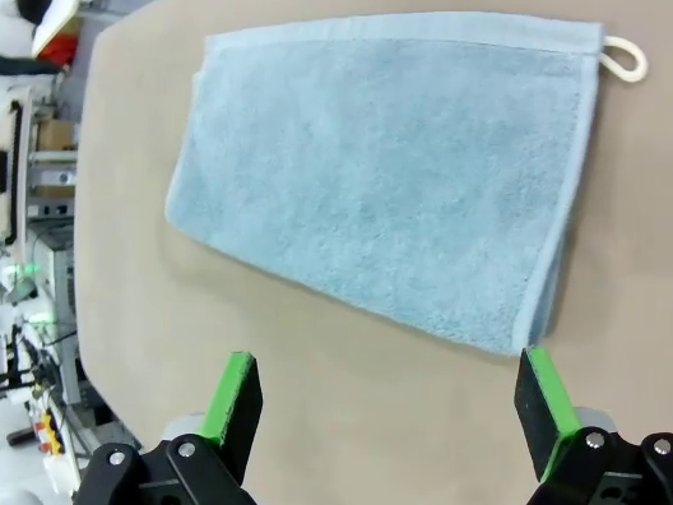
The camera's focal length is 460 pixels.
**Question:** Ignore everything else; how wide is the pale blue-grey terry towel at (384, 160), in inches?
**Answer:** 7.2 in or so.

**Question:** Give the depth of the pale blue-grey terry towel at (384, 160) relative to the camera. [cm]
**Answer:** 27.5 cm from the camera.

